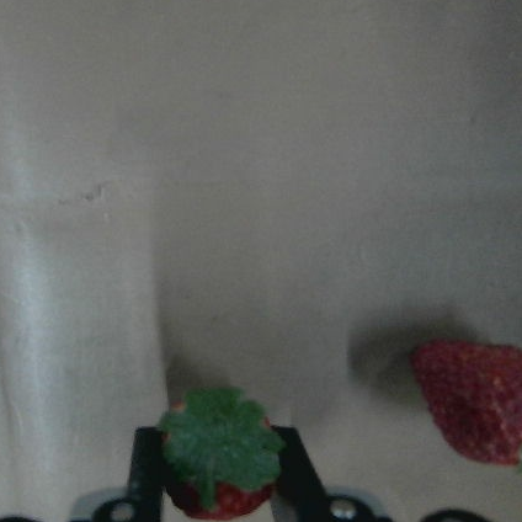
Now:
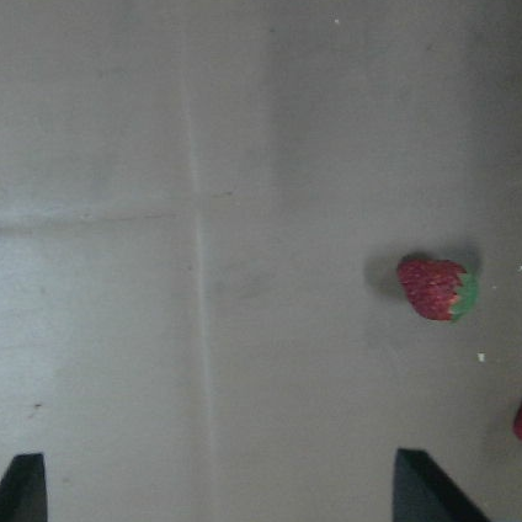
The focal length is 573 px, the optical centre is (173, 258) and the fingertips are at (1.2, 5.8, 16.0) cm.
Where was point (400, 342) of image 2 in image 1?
[412, 486]
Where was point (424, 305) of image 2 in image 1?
[468, 435]
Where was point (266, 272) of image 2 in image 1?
[164, 352]
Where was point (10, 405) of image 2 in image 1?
out of view
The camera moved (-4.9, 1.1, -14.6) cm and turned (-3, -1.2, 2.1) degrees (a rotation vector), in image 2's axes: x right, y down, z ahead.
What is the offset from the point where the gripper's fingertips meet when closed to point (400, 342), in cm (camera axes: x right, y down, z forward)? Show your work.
In image 1: (412, 486)
Lens distortion: small
With the camera's turn undone = (412, 486) rotated by (3, 1.2, -2.1) degrees = (429, 445)
Disparity in y = 445 - 342 = 103 px
Pixels from centre = 445 - 258 = 187 px
Depth = (focal length * move down - pixels from centre * move ahead) / disparity = (573 * 1.1 - 187 * (-14.6)) / 103 = (630.3 - (-2730.2)) / 103 = 3360.5 / 103 = 32.6 cm
Right of the camera = (x - centre x) * depth / focal length = (400 - 173) * 32.6 / 573 = 12.9 cm
Down from the camera = (y - centre y) * depth / focal length = (342 - 258) * 32.6 / 573 = 4.8 cm
Offset = (right, down, depth) - fingertips = (12.9, 4.8, 32.6) - (1.2, 5.8, 16.0) = (11.7, -1.0, 16.6) cm
Between the fingers? no
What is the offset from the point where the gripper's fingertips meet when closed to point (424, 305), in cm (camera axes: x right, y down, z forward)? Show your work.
In image 1: (468, 435)
Lens distortion: small
With the camera's turn undone = (468, 435) rotated by (3, 1.2, -2.1) degrees = (485, 393)
Disparity in y = 393 - 305 = 88 px
Pixels from centre = 393 - 258 = 135 px
Depth = (focal length * move down - pixels from centre * move ahead) / disparity = (573 * 1.1 - 135 * (-14.6)) / 88 = (630.3 - (-1971)) / 88 = 2601.3 / 88 = 29.6 cm
Right of the camera = (x - centre x) * depth / focal length = (424 - 173) * 29.6 / 573 = 13.0 cm
Down from the camera = (y - centre y) * depth / focal length = (305 - 258) * 29.6 / 573 = 2.4 cm
Offset = (right, down, depth) - fingertips = (13.0, 2.4, 29.6) - (1.2, 5.8, 16.0) = (11.8, -3.4, 13.6) cm
Between the fingers? no
